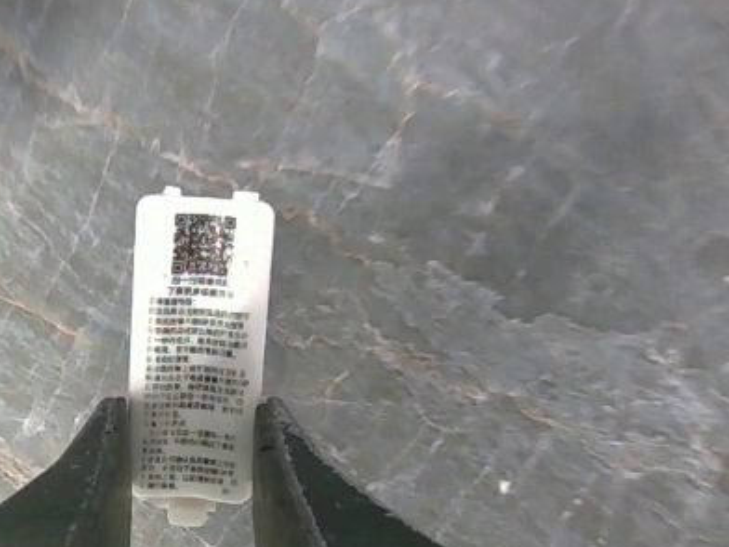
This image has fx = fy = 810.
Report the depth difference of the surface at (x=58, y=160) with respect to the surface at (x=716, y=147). -3.8 cm, approximately.
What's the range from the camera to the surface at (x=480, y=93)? 19.8 cm.
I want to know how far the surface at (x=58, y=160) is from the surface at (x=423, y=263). I get 8.9 cm.
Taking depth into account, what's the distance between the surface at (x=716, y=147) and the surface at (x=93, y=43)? approx 14.9 cm
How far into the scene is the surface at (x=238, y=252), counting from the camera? 13.6 cm, roughly.
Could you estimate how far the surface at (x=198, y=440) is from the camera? Looks like 13.7 cm.
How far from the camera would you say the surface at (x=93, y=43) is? Maybe 17.5 cm.
